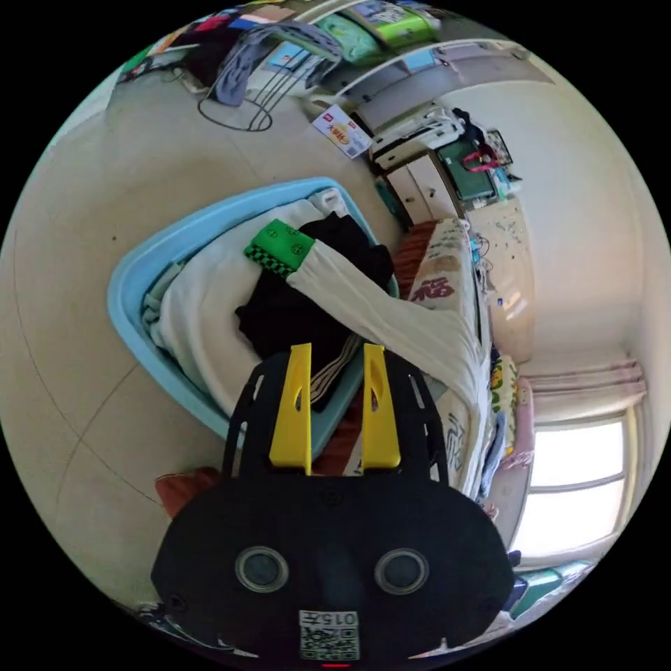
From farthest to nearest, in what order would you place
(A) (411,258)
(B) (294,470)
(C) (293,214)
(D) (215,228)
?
(A) (411,258), (C) (293,214), (D) (215,228), (B) (294,470)

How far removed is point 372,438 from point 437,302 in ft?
1.65

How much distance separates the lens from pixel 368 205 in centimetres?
110.1

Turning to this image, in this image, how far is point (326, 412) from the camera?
35.9 centimetres

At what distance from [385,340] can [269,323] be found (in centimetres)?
18.8

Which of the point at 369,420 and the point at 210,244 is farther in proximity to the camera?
the point at 210,244

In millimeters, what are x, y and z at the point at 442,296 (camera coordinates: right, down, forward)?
(290, -130, 496)

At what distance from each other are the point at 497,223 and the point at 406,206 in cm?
98.3

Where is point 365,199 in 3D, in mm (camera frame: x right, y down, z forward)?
(182, -950, 1094)

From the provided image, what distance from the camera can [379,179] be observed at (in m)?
1.18

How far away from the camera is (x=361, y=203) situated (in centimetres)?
103.6

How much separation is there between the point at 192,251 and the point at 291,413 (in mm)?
356

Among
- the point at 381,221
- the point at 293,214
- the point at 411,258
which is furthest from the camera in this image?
the point at 381,221

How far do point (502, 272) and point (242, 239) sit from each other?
7.640 ft

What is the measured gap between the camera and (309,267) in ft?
1.01

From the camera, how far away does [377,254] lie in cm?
45.8

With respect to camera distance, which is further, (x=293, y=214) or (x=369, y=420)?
(x=293, y=214)

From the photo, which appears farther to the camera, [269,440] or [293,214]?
[293,214]

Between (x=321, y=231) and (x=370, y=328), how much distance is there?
239 millimetres

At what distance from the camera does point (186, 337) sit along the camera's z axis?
0.24 m

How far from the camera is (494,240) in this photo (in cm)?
138.2

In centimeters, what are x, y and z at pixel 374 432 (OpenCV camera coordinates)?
(1.4, 3.5, 7.0)

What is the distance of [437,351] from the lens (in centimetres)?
33.6
